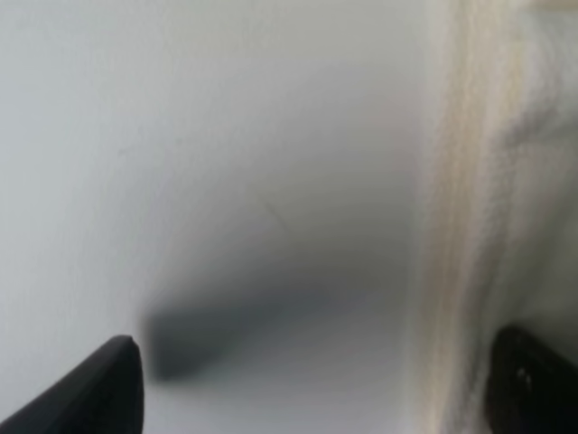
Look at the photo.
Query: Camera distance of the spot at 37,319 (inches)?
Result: approx. 4.9 in
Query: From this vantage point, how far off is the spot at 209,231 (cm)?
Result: approx. 11.4 cm
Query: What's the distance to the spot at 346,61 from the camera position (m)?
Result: approx. 0.102 m
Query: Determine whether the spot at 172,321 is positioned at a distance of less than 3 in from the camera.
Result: no
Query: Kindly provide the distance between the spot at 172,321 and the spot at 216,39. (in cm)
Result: approx. 6.0 cm
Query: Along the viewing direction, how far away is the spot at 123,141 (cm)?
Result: approx. 11.0 cm
